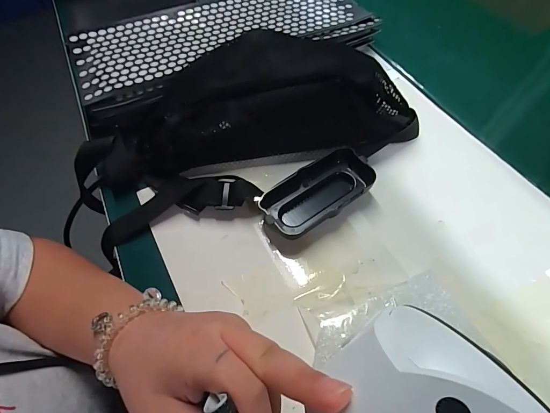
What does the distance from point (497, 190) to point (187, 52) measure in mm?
376

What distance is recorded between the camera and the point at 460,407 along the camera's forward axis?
10.6 cm

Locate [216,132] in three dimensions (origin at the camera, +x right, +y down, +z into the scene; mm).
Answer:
(-60, -75, 317)

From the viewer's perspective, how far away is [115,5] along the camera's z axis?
57.9cm

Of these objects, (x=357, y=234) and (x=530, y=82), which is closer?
(x=357, y=234)

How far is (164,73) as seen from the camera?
36.3cm

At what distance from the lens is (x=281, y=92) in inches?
11.64

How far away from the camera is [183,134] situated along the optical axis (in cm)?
30.9

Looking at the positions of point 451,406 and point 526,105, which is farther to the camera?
point 526,105

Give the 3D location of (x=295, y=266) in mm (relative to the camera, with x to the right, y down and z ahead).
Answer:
(18, 54, 278)

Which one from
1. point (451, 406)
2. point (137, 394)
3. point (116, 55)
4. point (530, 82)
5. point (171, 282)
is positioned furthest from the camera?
point (530, 82)

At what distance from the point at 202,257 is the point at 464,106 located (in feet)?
2.712

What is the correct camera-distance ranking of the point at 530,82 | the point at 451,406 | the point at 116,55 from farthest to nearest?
the point at 530,82
the point at 116,55
the point at 451,406

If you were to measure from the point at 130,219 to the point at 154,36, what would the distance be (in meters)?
0.245

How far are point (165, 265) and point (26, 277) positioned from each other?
104mm

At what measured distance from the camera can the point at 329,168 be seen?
1.029 ft

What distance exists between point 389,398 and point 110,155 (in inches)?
12.37

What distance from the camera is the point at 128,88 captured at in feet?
1.158

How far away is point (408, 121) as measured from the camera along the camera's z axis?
12.99 inches

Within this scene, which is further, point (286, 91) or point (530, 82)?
point (530, 82)

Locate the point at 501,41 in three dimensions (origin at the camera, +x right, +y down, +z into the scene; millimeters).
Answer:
(481, -349, 662)

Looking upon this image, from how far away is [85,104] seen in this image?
34.5 cm

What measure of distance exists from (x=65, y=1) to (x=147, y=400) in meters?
0.731
